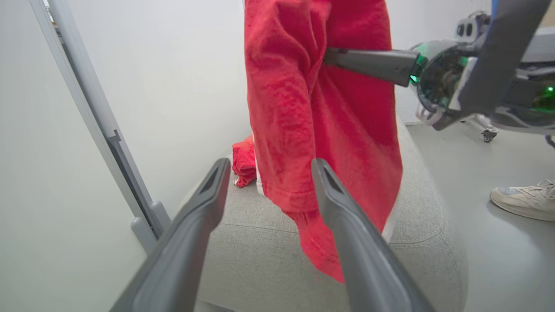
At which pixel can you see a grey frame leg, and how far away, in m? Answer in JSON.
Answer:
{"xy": [143, 221], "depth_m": 0.652}

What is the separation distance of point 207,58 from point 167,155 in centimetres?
48.8

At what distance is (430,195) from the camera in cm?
35.6

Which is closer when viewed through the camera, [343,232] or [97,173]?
[343,232]

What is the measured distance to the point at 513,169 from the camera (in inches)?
33.78

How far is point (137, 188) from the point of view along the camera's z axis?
0.65 meters

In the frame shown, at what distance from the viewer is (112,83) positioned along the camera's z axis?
575mm

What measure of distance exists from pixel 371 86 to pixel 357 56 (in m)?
0.03

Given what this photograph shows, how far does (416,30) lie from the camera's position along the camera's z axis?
3.283ft

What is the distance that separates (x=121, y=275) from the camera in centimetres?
58.0

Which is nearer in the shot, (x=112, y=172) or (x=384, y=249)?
(x=384, y=249)

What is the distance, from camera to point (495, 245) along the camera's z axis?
22.57 inches

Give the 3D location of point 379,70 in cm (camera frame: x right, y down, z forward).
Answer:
(7.7, -6.0, 15.9)

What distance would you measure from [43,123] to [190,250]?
61.3cm

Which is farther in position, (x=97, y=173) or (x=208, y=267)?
(x=97, y=173)

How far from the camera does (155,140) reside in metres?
0.71

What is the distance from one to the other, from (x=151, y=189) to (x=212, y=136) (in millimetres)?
377

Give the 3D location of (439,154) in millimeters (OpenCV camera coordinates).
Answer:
(827, 21, 1066)
